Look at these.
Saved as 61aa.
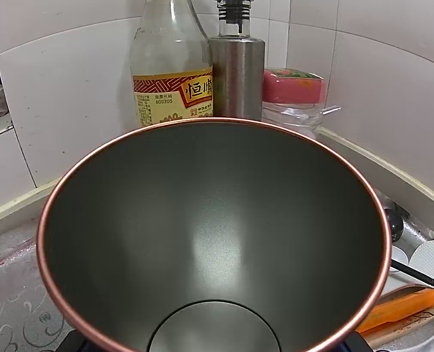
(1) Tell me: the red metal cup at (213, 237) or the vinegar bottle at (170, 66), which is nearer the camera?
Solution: The red metal cup
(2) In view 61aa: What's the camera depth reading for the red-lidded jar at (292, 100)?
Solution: 271mm
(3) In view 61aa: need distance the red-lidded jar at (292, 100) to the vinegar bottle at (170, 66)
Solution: 148mm
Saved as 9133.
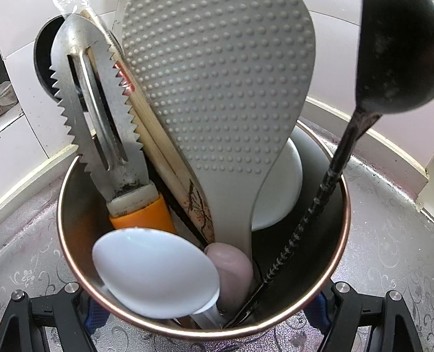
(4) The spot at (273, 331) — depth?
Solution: 148mm
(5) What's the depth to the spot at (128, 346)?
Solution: 131mm
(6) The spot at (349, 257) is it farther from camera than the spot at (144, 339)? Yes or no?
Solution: Yes
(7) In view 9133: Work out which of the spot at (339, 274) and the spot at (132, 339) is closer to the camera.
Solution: The spot at (132, 339)
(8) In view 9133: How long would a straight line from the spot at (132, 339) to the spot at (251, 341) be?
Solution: 109mm
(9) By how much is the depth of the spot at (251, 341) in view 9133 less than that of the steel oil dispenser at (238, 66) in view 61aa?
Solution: 74mm
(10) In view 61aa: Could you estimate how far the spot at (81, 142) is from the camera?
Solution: 228mm
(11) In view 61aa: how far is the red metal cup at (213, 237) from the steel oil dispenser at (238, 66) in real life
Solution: 164mm
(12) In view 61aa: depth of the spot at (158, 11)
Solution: 163mm
